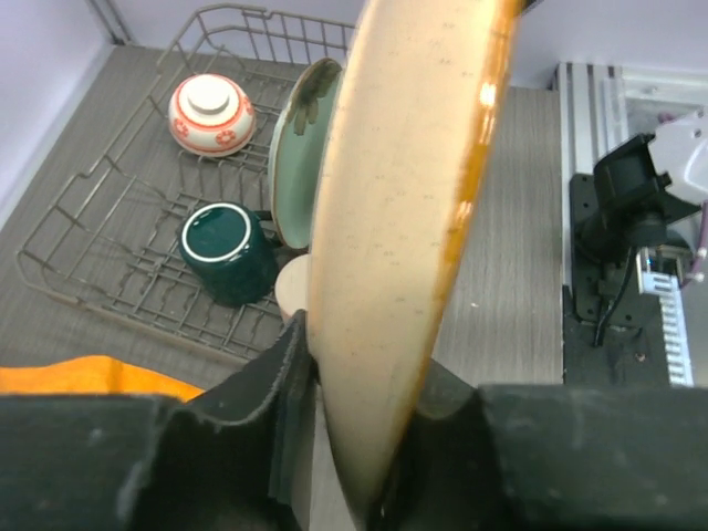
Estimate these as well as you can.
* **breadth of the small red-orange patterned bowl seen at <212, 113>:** 10.7 cm
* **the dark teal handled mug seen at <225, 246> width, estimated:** 7.9 cm
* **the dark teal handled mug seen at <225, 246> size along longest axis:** 11.7 cm
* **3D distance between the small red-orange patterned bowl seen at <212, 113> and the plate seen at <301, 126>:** 16.5 cm
